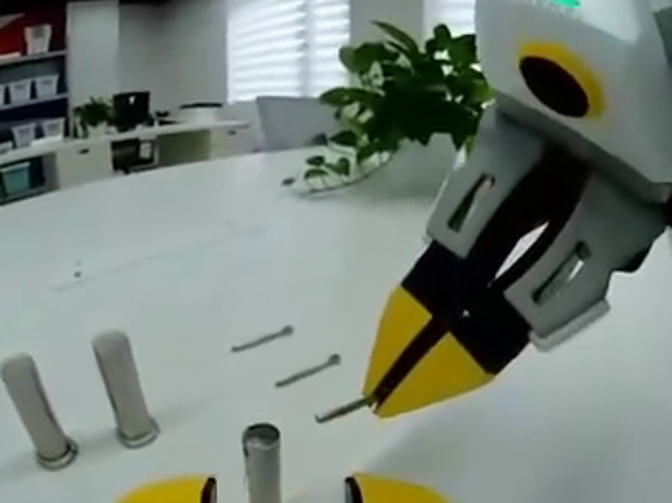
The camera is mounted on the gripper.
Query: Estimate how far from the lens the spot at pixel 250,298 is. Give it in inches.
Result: roughly 14.0 in
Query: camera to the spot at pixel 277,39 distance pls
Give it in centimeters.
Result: roughly 351.0 cm
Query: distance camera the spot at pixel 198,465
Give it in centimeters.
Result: roughly 17.9 cm
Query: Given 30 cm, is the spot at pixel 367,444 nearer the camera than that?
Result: yes
